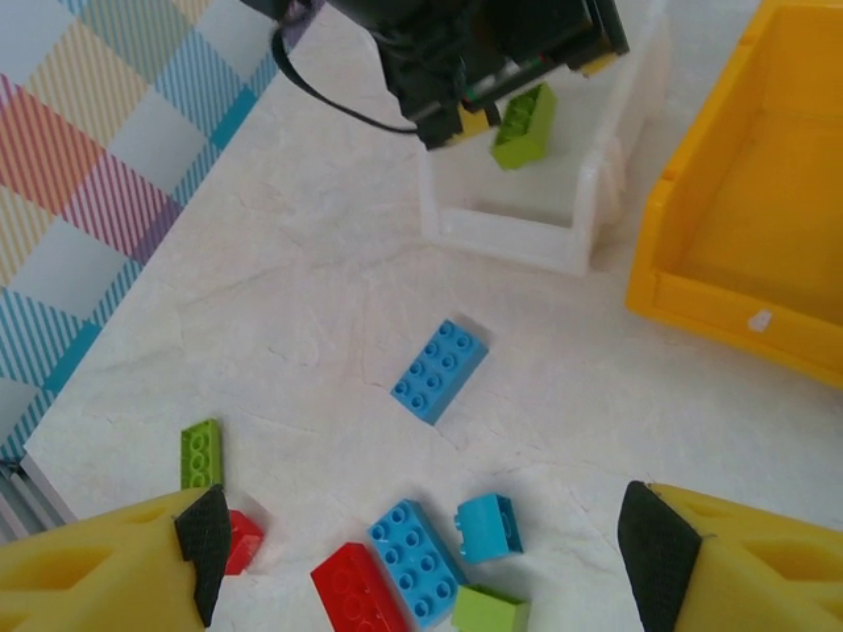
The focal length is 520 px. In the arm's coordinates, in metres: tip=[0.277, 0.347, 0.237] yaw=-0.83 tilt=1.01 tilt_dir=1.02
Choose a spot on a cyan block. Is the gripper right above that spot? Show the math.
Cyan block: pixel (490, 524)
Going straight down, the gripper lands at: (590, 565)
Error right in the image ≈ -0.044 m
Error up in the image ≈ 0.020 m
Image right, in the arm's axes = (cos(yaw), sin(yaw)) = (cos(-0.83), sin(-0.83)) = (0.675, -0.738)
Image up, in the arm's axes = (-sin(yaw), cos(yaw)) = (0.738, 0.675)
Move = error right × image right + error up × image up = -0.044 × (0.675, -0.738) + 0.020 × (0.738, 0.675) = (-0.015, 0.046) m
New position = tip + move = (0.277, 0.347) + (-0.015, 0.046) = (0.262, 0.393) m
Distance to move = √((-0.015)² + 0.046²) = 0.048 m
Lined up (within 0.02 m)? 0.048 ≥ 0.02, so no
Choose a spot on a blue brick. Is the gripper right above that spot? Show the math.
Blue brick: pixel (439, 371)
Going straight down, the gripper lands at: (590, 565)
Error right in the image ≈ -0.075 m
Error up in the image ≈ 0.116 m
Image right, in the arm's axes = (cos(yaw), sin(yaw)) = (cos(-0.83), sin(-0.83)) = (0.675, -0.738)
Image up, in the arm's axes = (-sin(yaw), cos(yaw)) = (0.738, 0.675)
Move = error right × image right + error up × image up = -0.075 × (0.675, -0.738) + 0.116 × (0.738, 0.675) = (0.035, 0.134) m
New position = tip + move = (0.277, 0.347) + (0.035, 0.134) = (0.312, 0.481) m
Distance to move = √(0.035² + 0.134²) = 0.138 m
Lined up (within 0.02 m)? 0.138 ≥ 0.02, so no
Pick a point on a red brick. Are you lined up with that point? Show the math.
Red brick: pixel (352, 593)
Going straight down, the gripper lands at: (590, 565)
Error right in the image ≈ -0.133 m
Error up in the image ≈ -0.012 m
Image right, in the arm's axes = (cos(yaw), sin(yaw)) = (cos(-0.83), sin(-0.83)) = (0.675, -0.738)
Image up, in the arm's axes = (-sin(yaw), cos(yaw)) = (0.738, 0.675)
Move = error right × image right + error up × image up = -0.133 × (0.675, -0.738) + (-0.012) × (0.738, 0.675) = (-0.099, 0.090) m
New position = tip + move = (0.277, 0.347) + (-0.099, 0.090) = (0.178, 0.437) m
Distance to move = √((-0.099)² + 0.090²) = 0.134 m
Lined up (within 0.02 m)? 0.134 ≥ 0.02, so no
